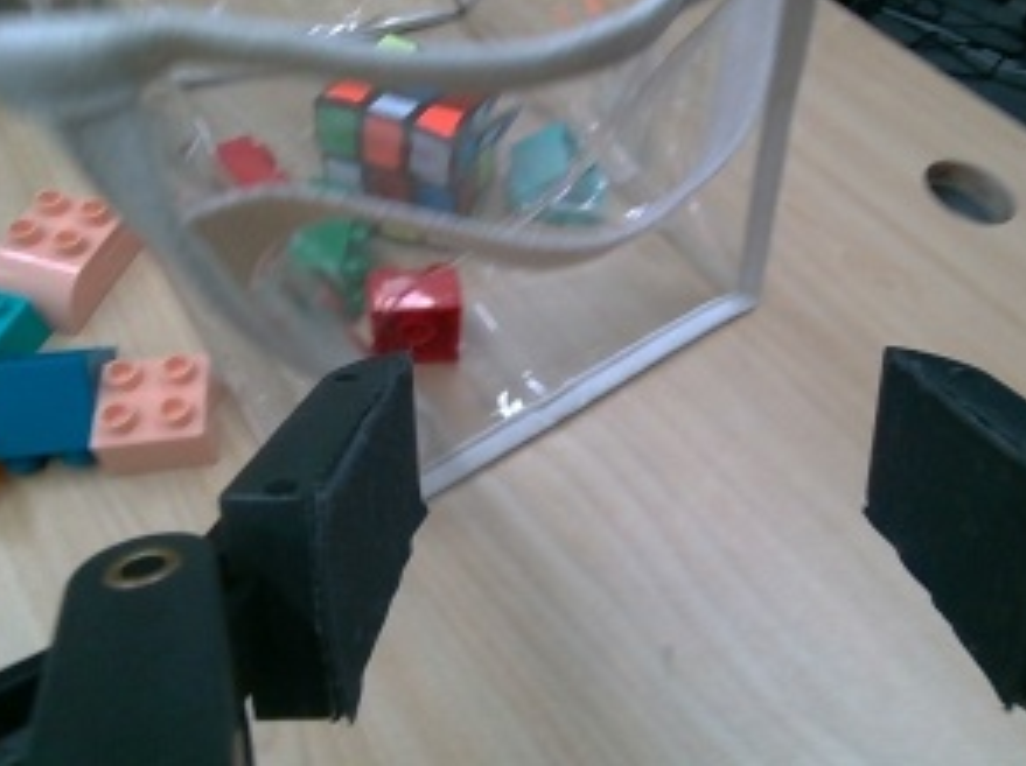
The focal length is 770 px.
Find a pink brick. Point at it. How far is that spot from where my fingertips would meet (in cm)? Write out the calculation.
Where the fingertips would meet: at (640, 391), depth ≈ 11.2 cm
Pink brick: at (152, 424), depth ≈ 23.2 cm
Forward = object depth − fingertip depth = 23.2 − 11.2 = 12.0 cm
Right of the fingertips ≈ -14.0 cm
Down from the fingertips ≈ 1.7 cm
Total distance = √(forward² + right² + down²) = √(12.0² + (-14.0)² + 1.7²) = 18.5 cm
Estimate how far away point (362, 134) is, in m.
0.279
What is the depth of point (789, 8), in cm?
21.5
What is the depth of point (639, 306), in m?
0.316
